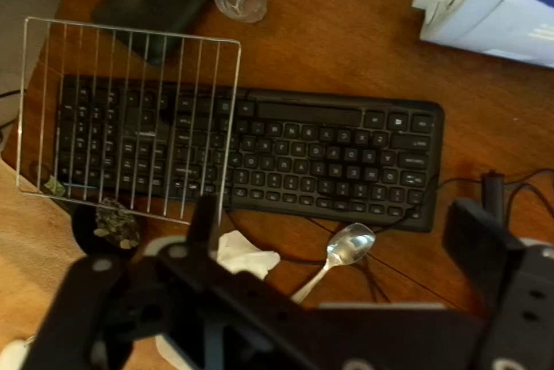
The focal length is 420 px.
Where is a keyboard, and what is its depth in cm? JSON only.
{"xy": [333, 155], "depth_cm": 45.2}
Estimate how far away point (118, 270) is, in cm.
10.5
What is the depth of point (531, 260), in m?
0.113
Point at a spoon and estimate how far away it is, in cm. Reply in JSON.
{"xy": [351, 243], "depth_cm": 44.8}
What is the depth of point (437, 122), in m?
0.432
